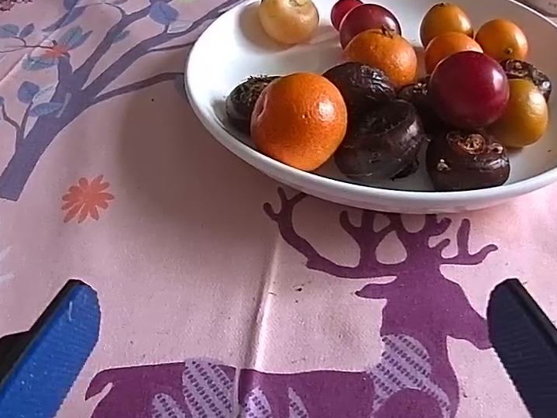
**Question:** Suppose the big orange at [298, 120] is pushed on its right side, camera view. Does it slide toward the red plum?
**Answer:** no

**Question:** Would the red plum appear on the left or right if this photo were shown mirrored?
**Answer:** left

